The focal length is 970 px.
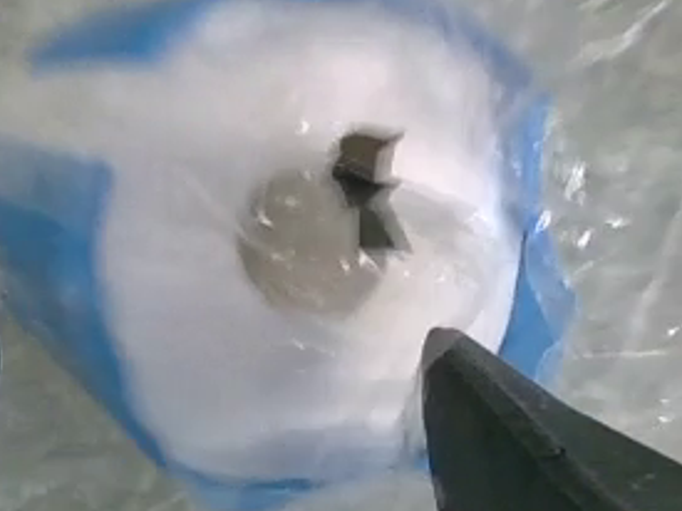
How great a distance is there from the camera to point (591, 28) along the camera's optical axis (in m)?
0.366

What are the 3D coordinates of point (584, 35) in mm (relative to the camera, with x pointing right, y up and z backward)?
(89, 81, -365)

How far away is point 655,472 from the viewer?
9.2 cm

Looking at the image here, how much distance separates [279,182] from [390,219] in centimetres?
2.5

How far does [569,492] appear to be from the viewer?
8.6 cm

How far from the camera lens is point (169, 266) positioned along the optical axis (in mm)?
178

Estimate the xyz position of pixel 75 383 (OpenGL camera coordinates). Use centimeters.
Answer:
(-7.9, -3.8, -28.3)

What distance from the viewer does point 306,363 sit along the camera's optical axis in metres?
0.193

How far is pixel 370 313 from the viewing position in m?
0.198

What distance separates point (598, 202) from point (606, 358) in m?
0.062

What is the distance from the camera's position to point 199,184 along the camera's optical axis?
7.06 inches

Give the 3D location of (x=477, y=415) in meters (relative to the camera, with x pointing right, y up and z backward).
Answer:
(0.016, -0.019, -0.117)

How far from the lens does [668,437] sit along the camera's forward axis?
41.8 centimetres

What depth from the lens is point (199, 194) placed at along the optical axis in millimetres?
179

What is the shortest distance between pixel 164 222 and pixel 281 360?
36 millimetres
